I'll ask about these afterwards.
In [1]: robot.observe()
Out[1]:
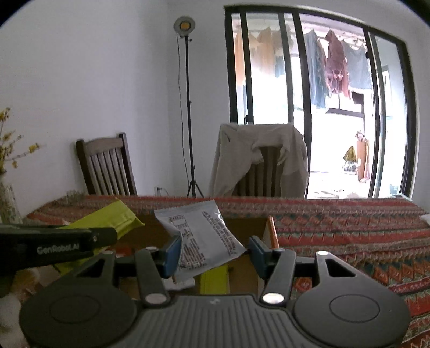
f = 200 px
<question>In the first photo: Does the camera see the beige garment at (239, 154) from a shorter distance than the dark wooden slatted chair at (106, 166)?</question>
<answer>No.</answer>
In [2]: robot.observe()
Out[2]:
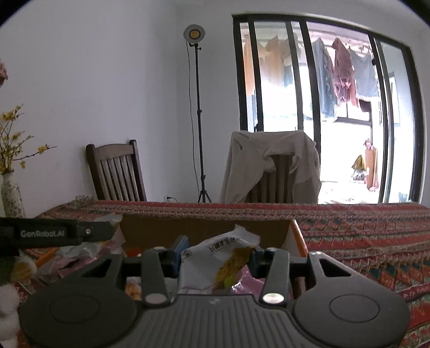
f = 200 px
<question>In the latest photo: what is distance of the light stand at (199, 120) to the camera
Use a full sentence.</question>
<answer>The light stand at (199, 120) has a depth from the camera of 159.9 centimetres.</answer>
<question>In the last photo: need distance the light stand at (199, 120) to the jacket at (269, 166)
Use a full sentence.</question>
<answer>Going straight from the light stand at (199, 120) to the jacket at (269, 166) covers 83.1 centimetres.</answer>
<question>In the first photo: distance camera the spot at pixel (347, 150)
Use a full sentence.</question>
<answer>The distance from the camera to the spot at pixel (347, 150) comes out to 308.6 centimetres.</answer>
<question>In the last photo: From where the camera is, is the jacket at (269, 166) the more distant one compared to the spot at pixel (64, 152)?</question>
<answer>Yes.</answer>
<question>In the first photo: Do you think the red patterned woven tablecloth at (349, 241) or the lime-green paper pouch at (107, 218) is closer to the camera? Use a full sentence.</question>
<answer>Between the red patterned woven tablecloth at (349, 241) and the lime-green paper pouch at (107, 218), the one that comes first in depth is the lime-green paper pouch.</answer>
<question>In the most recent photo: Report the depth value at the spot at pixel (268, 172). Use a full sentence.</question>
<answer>Along the camera's viewing axis, the spot at pixel (268, 172) is 107.8 centimetres out.</answer>
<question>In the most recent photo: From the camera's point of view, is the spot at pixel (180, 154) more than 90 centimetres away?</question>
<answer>Yes.</answer>
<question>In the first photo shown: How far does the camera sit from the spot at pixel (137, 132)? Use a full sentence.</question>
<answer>The spot at pixel (137, 132) is at a depth of 129.6 centimetres.</answer>
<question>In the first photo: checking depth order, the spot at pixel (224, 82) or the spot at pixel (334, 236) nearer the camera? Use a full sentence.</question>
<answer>Depth-wise, of the spot at pixel (224, 82) and the spot at pixel (334, 236), the nearer is the spot at pixel (334, 236).</answer>
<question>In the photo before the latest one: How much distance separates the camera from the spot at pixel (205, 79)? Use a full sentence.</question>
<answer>The range from the camera to the spot at pixel (205, 79) is 166.3 centimetres.</answer>
